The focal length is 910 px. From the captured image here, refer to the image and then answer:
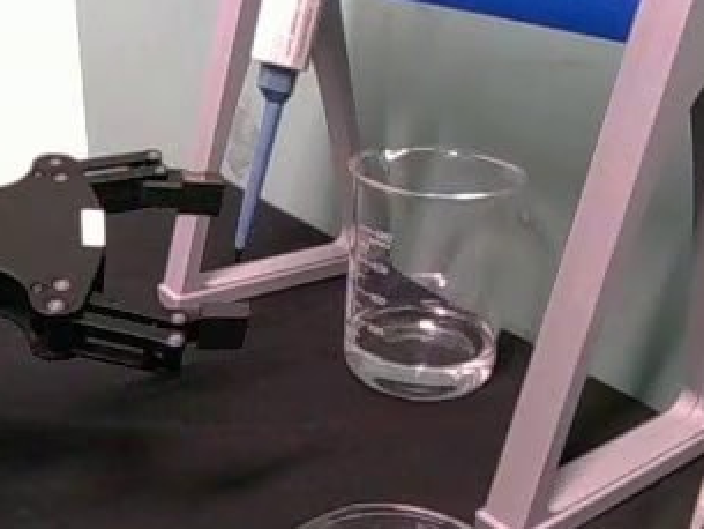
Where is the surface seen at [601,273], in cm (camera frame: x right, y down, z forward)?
(9.4, 0.4, 34.2)

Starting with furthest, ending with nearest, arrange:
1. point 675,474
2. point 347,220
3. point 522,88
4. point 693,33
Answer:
point 347,220
point 522,88
point 675,474
point 693,33

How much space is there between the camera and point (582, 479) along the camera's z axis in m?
0.40

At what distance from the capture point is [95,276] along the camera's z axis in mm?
328

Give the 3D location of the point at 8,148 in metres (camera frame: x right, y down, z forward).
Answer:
(-0.394, -0.131, 1.052)

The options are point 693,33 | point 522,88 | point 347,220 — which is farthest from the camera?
point 347,220

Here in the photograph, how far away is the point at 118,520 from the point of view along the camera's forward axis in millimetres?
381

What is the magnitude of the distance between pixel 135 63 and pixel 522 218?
1.779 ft

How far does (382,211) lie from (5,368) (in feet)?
0.73

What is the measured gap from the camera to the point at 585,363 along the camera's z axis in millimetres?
356

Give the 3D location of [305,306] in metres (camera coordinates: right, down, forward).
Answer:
(-0.030, 0.028, 0.591)

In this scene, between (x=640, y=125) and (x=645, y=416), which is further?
(x=645, y=416)

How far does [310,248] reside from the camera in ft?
2.12

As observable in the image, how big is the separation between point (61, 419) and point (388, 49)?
12.79 inches

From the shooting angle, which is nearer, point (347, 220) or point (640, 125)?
point (640, 125)

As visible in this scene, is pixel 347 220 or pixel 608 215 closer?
pixel 608 215

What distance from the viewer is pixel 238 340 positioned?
33.7 centimetres

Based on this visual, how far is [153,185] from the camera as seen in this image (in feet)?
1.24

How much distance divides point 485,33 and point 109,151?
2.035ft

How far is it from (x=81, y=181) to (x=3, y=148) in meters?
0.75

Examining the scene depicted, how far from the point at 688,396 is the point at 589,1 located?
8.30 inches

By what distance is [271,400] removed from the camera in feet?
1.57

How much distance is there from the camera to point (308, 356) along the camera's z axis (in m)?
0.53
